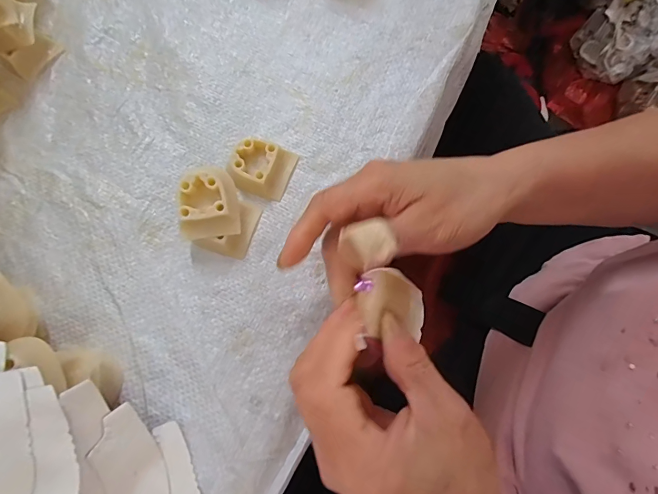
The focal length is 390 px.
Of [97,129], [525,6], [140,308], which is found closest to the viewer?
[140,308]

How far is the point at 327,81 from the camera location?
0.980ft

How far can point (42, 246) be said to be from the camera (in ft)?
0.87

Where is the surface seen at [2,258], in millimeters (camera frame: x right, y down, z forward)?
(-221, 8, 265)

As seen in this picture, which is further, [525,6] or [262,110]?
[525,6]

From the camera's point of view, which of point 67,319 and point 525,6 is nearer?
point 67,319

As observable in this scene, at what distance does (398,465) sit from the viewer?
0.16m

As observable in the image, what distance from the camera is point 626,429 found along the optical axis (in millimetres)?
217

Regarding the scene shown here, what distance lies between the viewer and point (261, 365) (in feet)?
0.82

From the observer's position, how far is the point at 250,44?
305 millimetres

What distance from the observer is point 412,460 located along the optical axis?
0.16 metres

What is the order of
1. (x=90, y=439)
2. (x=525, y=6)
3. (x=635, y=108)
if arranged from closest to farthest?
1. (x=90, y=439)
2. (x=635, y=108)
3. (x=525, y=6)

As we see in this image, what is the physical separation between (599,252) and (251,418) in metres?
0.34

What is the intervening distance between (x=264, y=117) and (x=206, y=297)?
0.452 feet

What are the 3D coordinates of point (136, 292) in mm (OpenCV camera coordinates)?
(-126, 29, 257)

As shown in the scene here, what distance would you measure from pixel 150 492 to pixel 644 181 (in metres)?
0.34

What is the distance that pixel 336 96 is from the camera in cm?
29.5

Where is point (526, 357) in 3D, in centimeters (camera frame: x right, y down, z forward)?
(16.0, 9.0, 32.1)

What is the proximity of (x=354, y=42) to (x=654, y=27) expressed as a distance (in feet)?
3.22

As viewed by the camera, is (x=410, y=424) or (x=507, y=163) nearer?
(x=410, y=424)

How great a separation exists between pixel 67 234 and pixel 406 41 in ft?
0.93

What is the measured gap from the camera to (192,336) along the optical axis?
25.1 centimetres

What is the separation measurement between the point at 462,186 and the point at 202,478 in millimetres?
220
